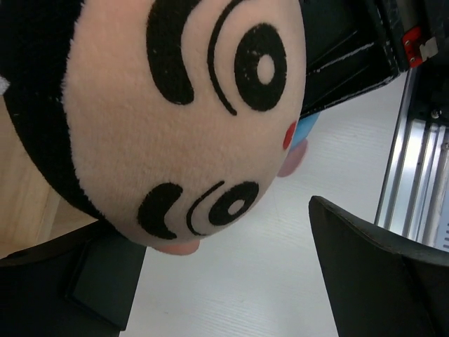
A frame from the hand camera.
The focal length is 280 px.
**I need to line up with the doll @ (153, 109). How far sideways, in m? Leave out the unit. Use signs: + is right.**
-0.019

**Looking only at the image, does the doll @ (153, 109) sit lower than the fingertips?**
no

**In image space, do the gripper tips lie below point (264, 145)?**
yes

